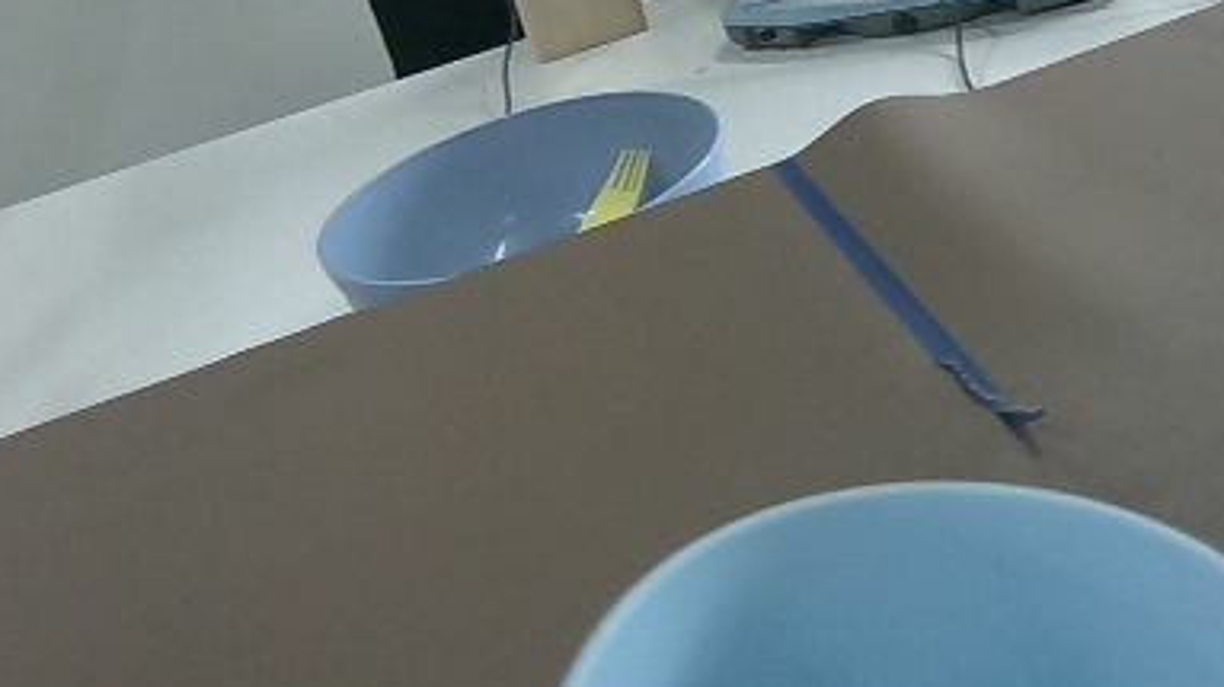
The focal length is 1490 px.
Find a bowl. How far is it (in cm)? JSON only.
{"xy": [506, 186], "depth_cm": 78.2}
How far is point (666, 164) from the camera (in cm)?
77.0
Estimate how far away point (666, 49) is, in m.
1.153
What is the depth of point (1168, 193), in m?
0.530
